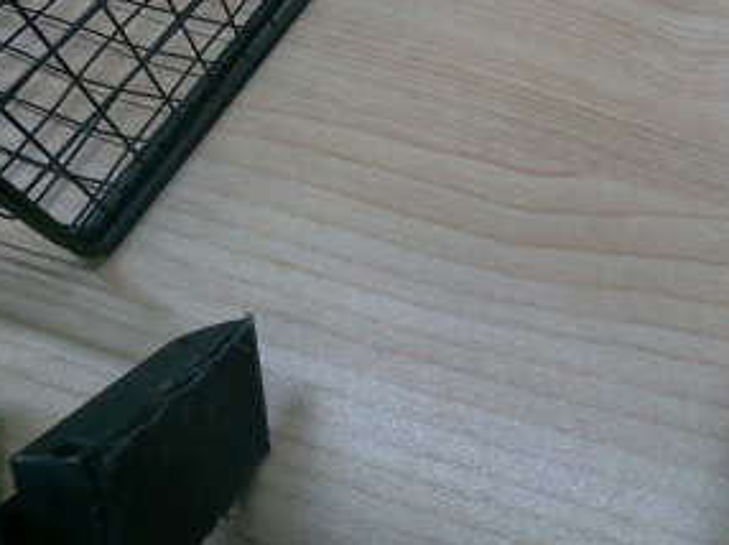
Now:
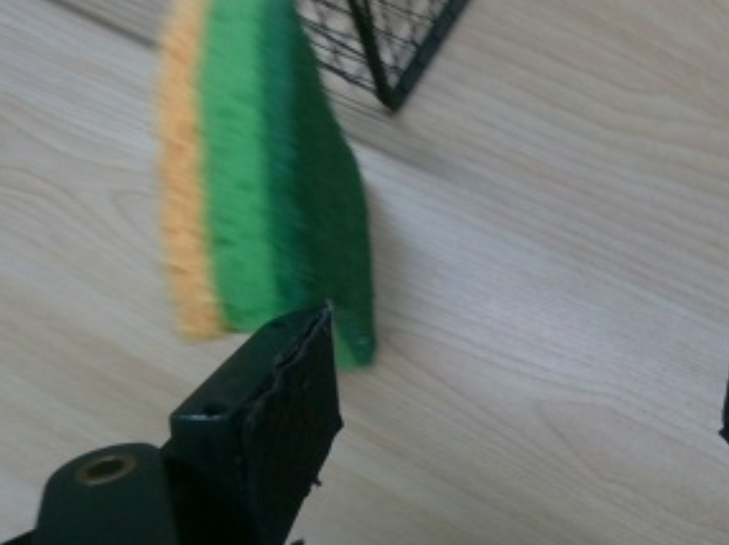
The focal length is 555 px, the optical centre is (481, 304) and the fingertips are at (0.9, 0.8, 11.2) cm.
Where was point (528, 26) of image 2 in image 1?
[353, 98]
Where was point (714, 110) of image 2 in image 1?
[696, 190]
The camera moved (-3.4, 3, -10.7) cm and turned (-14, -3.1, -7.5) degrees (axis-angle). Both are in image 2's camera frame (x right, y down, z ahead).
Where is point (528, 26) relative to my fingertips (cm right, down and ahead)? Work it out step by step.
Match in image 1: (353, 98)
Lens distortion: small
Corrected for the turn = (353, 98) rotated by (14, 3.1, 7.5) degrees = (410, -88)
Shift in x = 410 - 528 = -118 px
Pixels from centre = 410 - 481 = -71 px
Depth = (focal length * move right - pixels from centre * move ahead) / shift = (555 * (-3.4) - (-71) * (-10.7)) / (-118) = (-1887 - 759.7) / (-118) = -2646.7 / (-118) = 22.4 cm
Right of the camera = (x - centre x) * depth / focal length = (528 - 481) * 22.4 / 555 = 1.9 cm
Down from the camera = (y - centre y) * depth / focal length = (26 - 304) * 22.4 / 555 = -11.2 cm
From the fingertips = (right, down, depth) - fingertips = (1.9, -11.2, 22.4) - (0.9, 0.8, 11.2) = (1.0, -12.0, 11.2) cm
Would the fingertips close on that exact spot? no
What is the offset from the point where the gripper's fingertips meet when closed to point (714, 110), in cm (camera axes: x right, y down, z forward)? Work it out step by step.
Match in image 1: (696, 190)
Lens distortion: small
Corrected for the turn = (696, 190) rotated by (14, 3.1, 7.5) degrees = (774, 69)
Shift in x = 774 - 714 = 60 px
Pixels from centre = 774 - 481 = 293 px
Depth = (focal length * move right - pixels from centre * move ahead) / shift = (555 * (-3.4) - 293 * (-10.7)) / 60 = (-1887 - (-3135.1)) / 60 = 1248.1 / 60 = 20.8 cm
Right of the camera = (x - centre x) * depth / focal length = (714 - 481) * 20.8 / 555 = 8.7 cm
Down from the camera = (y - centre y) * depth / focal length = (110 - 304) * 20.8 / 555 = -7.3 cm
From the fingertips = (right, down, depth) - fingertips = (8.7, -7.3, 20.8) - (0.9, 0.8, 11.2) = (7.8, -8.1, 9.6) cm
Would the fingertips close on that exact spot? no
